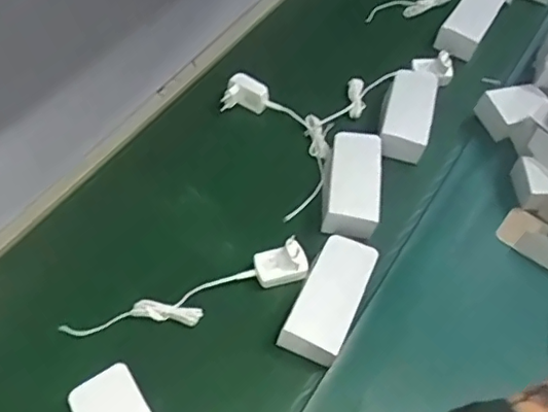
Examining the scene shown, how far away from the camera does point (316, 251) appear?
733mm

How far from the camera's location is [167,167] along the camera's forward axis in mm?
826

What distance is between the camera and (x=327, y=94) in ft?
2.957

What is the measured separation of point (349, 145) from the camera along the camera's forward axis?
31.50 inches

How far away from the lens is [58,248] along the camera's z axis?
0.781 metres

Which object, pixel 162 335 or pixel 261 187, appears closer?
pixel 162 335

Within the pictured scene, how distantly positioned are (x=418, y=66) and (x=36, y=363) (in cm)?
70.0

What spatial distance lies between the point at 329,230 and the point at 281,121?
0.651 feet

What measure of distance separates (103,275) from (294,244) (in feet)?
0.881

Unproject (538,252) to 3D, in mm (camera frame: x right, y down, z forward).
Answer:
(331, 59, 738)

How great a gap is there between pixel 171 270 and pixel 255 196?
0.152 m

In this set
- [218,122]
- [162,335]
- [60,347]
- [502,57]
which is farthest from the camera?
[502,57]

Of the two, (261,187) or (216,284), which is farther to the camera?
(261,187)

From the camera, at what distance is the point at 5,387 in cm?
74.1

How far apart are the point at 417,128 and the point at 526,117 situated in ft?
0.485

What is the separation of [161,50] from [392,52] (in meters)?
0.415

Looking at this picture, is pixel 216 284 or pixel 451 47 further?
pixel 451 47

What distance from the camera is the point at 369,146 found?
2.607ft

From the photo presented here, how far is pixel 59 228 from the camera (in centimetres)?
78.8

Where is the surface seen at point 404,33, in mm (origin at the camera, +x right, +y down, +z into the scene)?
(220, -290, 990)

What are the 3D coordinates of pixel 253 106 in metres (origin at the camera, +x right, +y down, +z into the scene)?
(-0.030, -0.147, 0.872)

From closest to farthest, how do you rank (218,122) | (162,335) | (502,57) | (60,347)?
(162,335)
(60,347)
(218,122)
(502,57)

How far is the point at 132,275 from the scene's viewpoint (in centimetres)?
77.8
